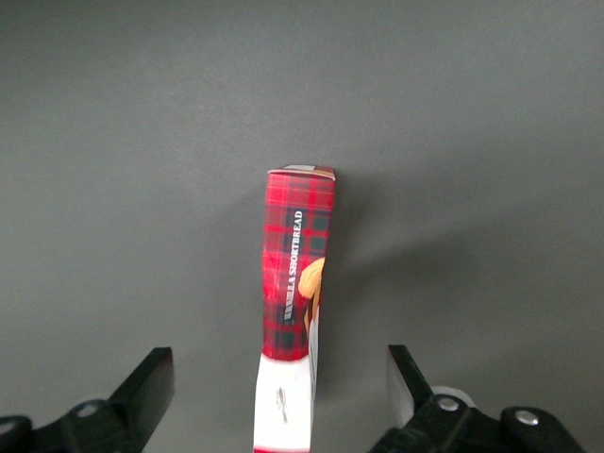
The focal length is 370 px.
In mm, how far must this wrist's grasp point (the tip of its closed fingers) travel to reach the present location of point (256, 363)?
208

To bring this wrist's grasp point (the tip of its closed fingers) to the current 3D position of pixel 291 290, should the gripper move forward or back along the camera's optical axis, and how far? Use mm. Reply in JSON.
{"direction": "forward", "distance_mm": 63}

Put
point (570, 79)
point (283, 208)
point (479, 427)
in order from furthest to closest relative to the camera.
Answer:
point (570, 79) → point (283, 208) → point (479, 427)

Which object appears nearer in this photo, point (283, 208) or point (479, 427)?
point (479, 427)

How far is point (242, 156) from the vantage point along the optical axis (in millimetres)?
315

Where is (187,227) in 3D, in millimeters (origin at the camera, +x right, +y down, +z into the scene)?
(-106, -3, 329)

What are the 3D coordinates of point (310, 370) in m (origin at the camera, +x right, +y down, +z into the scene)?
(0.004, 0.093, 0.245)

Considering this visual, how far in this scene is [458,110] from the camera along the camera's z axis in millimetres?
302

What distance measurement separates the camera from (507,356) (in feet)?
1.127

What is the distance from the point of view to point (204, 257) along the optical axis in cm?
33.4

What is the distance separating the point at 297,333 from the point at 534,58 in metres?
0.284

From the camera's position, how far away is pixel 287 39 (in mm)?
296

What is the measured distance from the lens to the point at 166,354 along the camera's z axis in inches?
5.67

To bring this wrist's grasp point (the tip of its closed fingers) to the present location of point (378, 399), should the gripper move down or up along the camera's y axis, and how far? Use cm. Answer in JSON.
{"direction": "down", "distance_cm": 11.2}

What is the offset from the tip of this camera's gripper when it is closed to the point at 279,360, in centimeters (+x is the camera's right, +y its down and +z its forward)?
(-0.4, 3.1, 7.3)

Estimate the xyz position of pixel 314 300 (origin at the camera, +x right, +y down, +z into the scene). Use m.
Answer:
(0.007, 0.046, 0.246)

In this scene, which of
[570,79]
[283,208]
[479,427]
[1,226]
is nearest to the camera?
[479,427]

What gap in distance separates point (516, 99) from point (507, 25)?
5.7 cm

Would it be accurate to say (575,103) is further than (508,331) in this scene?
No

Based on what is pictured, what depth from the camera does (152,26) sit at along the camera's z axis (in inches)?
11.70

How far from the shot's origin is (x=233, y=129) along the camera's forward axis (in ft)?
1.020

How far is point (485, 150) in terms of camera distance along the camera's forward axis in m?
0.308

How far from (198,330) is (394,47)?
30.4 cm

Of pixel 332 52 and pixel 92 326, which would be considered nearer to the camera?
pixel 332 52

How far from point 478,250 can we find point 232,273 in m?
0.222

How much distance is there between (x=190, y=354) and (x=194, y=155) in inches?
7.46

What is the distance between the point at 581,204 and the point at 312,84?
0.828 feet
